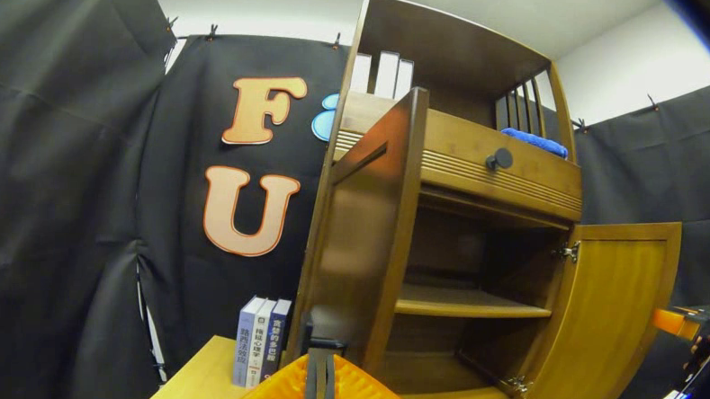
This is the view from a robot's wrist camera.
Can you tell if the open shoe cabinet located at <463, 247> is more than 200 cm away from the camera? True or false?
false

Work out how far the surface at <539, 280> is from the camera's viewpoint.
56.8 cm

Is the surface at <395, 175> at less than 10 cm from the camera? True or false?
false

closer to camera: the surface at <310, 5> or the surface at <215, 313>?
the surface at <215, 313>

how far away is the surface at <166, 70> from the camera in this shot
91.0 cm

